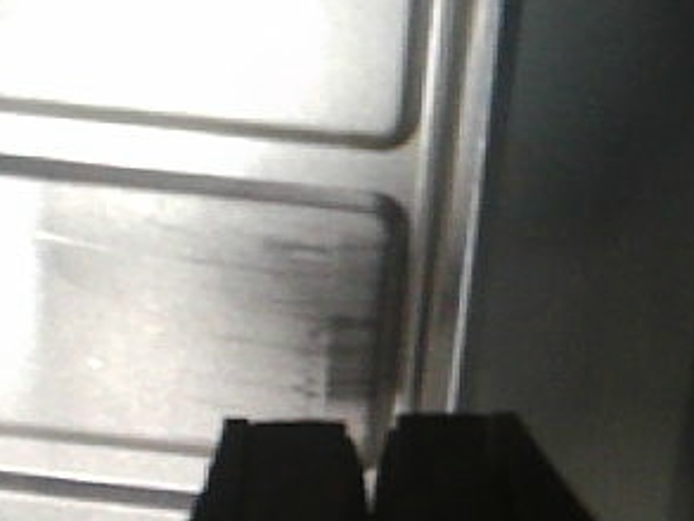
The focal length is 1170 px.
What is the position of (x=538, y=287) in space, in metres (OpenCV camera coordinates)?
(0.027, 0.004, 0.167)

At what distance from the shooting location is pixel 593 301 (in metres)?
0.17

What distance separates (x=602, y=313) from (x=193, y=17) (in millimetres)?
72

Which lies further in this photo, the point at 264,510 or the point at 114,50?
the point at 114,50

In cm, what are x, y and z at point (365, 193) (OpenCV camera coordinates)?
(0.3, -0.9, 15.7)

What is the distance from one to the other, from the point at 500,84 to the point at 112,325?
0.220ft

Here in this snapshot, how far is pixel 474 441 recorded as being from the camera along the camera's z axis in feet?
0.37

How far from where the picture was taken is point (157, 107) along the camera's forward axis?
0.16 m

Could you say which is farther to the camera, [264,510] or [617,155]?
[617,155]

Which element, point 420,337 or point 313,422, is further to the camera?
point 420,337

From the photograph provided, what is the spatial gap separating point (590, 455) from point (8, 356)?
0.09 m

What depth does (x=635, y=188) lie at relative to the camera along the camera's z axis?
16.3 centimetres

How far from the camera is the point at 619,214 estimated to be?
0.540ft

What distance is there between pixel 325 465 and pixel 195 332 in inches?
2.68

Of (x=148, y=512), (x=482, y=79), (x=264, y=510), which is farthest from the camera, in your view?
(x=148, y=512)

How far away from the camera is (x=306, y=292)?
16.8cm

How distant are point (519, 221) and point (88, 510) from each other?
80mm

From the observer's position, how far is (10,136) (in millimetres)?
159

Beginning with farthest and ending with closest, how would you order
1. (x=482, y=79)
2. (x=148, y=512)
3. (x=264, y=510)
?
(x=148, y=512) → (x=482, y=79) → (x=264, y=510)

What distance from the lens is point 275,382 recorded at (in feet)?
0.57

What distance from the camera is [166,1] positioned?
0.508 feet

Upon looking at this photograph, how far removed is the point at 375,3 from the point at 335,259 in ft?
0.12

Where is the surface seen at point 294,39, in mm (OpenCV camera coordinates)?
(-7, -29, 151)
